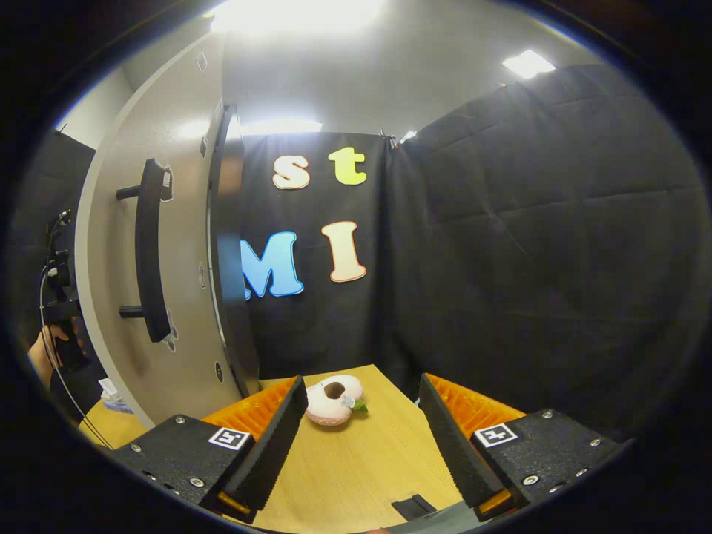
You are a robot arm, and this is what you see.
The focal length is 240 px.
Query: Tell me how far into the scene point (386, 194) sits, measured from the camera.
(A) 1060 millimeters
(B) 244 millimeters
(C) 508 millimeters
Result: A
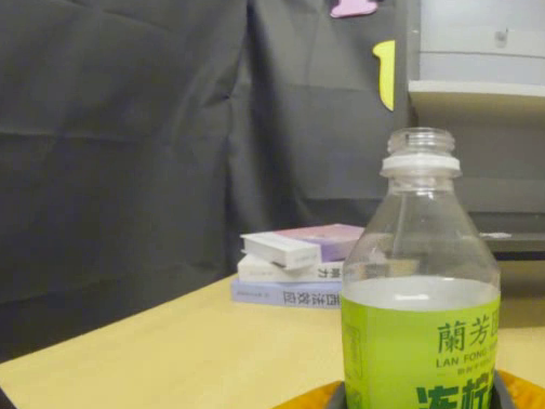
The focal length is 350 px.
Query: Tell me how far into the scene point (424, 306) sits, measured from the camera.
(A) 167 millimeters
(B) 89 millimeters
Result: B
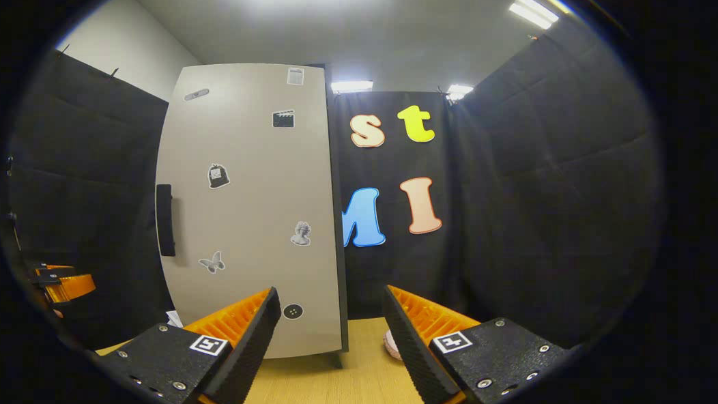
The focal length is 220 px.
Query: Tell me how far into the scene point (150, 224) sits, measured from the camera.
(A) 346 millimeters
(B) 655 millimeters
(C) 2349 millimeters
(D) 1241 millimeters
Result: B
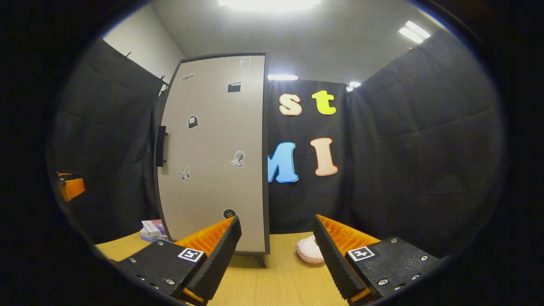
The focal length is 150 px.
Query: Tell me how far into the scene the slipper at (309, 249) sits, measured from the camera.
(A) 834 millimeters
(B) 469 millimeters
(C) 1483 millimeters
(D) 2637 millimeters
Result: B
